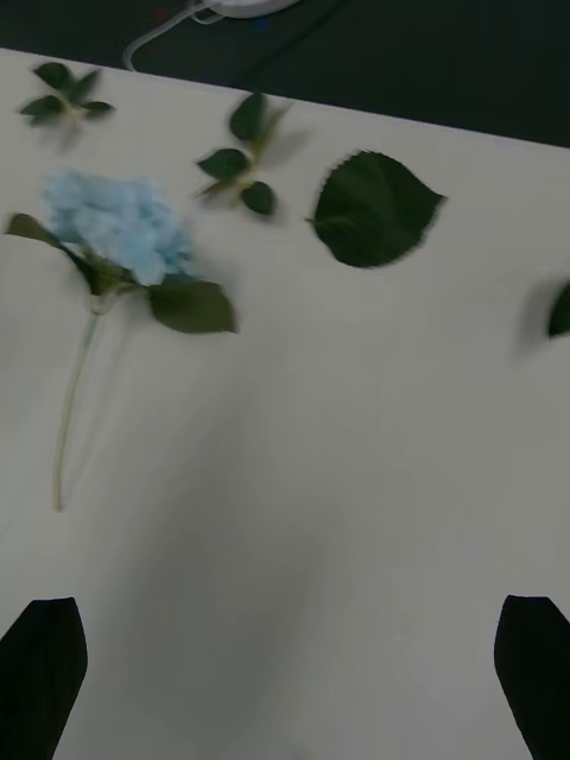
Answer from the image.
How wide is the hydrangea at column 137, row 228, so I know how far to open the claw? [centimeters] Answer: 7 centimeters
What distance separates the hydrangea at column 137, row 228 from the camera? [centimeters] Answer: 35 centimeters
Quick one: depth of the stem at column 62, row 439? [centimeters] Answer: 42 centimeters
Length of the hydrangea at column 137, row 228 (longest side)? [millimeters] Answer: 135 millimeters
